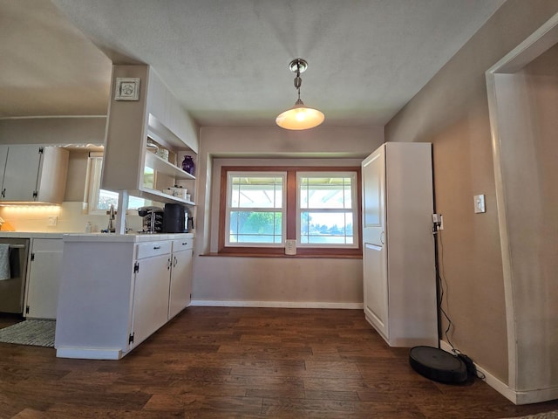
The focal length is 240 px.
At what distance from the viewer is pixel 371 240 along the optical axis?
2.57 m

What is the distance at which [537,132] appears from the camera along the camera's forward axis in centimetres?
151

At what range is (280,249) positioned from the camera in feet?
11.8

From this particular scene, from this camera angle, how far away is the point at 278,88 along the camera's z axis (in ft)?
8.14

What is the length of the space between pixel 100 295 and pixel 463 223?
287 cm

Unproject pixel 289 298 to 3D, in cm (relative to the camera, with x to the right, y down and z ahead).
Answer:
(13, 119, 322)

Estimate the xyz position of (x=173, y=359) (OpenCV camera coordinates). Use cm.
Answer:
(-81, 115, 185)

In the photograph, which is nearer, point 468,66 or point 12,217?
point 468,66

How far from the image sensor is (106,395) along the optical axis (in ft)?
4.71

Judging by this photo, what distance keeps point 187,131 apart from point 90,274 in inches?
74.7

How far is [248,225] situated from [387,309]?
86.2 inches

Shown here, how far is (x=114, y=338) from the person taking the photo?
73.0 inches

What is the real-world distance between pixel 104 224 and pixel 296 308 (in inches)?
110

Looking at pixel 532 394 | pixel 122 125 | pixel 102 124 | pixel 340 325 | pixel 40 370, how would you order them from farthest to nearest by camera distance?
pixel 102 124
pixel 340 325
pixel 122 125
pixel 40 370
pixel 532 394

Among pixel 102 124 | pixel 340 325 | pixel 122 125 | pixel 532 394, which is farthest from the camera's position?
pixel 102 124

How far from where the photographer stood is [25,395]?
1.42m

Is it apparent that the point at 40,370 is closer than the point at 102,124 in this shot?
Yes

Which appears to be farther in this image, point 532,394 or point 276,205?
point 276,205

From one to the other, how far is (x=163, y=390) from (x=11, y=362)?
1.26 meters

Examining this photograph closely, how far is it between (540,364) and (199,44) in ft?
10.3

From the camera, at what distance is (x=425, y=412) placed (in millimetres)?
1340

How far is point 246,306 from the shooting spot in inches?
125

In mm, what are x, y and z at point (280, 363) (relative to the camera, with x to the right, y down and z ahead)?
(10, 1169, 1829)
